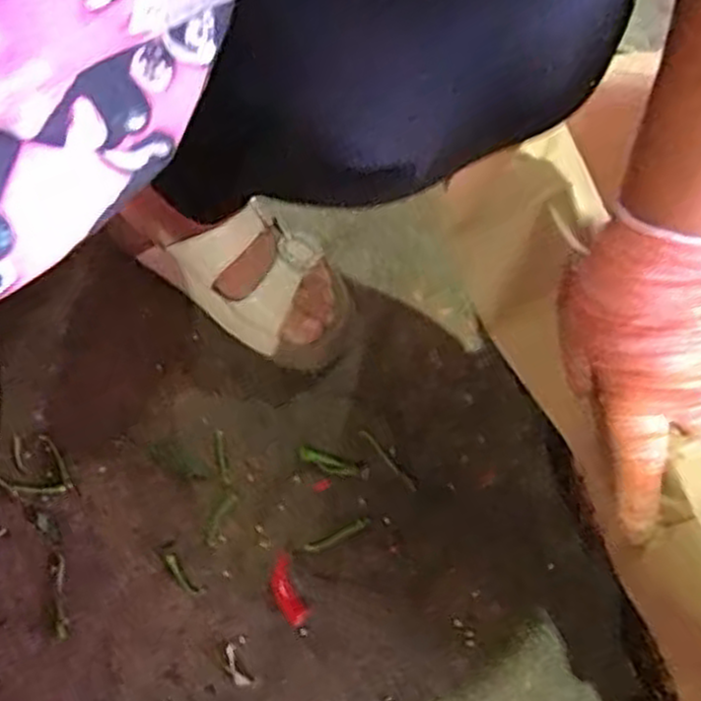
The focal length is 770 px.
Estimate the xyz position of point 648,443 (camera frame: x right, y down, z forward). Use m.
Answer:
(0.150, 0.050, 0.407)

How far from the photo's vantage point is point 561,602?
578 millimetres

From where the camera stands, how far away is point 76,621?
0.530 m

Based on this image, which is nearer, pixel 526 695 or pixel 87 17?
pixel 87 17

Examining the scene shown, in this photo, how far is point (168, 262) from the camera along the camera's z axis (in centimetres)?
69.4

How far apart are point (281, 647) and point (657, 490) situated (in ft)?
0.921

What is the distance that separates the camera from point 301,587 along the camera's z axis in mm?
562

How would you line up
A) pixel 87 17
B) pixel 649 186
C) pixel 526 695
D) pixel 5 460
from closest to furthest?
pixel 87 17, pixel 649 186, pixel 526 695, pixel 5 460

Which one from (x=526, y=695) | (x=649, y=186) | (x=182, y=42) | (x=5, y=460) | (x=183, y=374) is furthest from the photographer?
(x=183, y=374)

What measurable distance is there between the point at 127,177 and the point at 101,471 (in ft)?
1.164

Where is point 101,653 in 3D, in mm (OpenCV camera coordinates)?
(-180, 219, 519)

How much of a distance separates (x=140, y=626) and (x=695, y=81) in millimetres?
470

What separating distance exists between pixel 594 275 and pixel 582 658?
0.985ft

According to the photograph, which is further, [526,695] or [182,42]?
[526,695]

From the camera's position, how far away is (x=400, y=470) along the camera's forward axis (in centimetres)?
62.4

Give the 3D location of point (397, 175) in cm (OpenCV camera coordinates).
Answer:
(2.1, -8.1, 38.3)

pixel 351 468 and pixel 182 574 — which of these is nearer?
pixel 182 574

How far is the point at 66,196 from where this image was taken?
0.290 meters

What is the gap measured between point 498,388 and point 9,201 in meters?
0.487

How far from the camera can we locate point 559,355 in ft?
1.596

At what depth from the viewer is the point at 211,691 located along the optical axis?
0.511 m

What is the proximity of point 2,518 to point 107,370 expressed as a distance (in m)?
0.157

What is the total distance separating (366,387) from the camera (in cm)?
66.6
